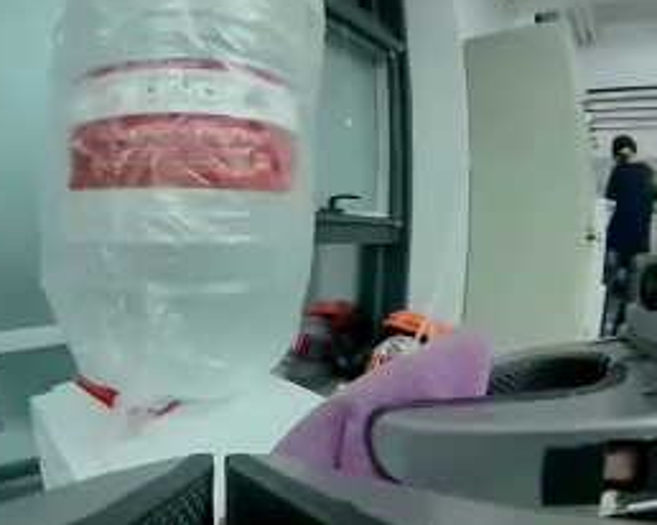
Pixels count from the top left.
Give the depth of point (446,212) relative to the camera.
157 cm from the camera.
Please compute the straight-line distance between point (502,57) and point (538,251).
72 cm
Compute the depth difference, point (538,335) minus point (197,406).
About 103 cm.
